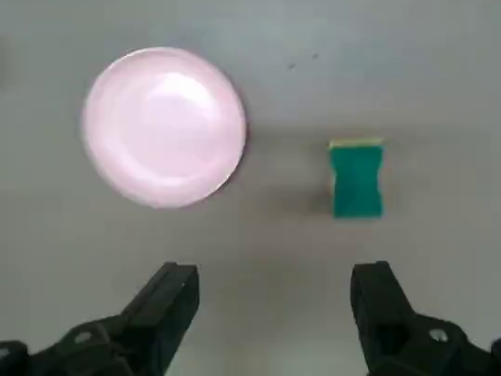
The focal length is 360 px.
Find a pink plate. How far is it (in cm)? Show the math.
Pixel: (164, 120)
Edges: (106, 69), (221, 184)
Apparent size = √((221 - 106)² + (184 - 69)²) = 163 px
True size ≈ 19.8 cm
Distance = focal length × true size / apparent size = 360 × 19.8 / 163 = 43.7 cm
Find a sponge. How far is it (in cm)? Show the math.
Pixel: (356, 157)
Edges: (355, 139), (355, 217)
Apparent size = 217 - 139 = 78 px
True size ≈ 10.3 cm
Distance = focal length × true size / apparent size = 360 × 10.3 / 78 = 47.5 cm
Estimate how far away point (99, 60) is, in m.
0.454
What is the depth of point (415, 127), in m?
0.477
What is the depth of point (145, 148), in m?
0.471
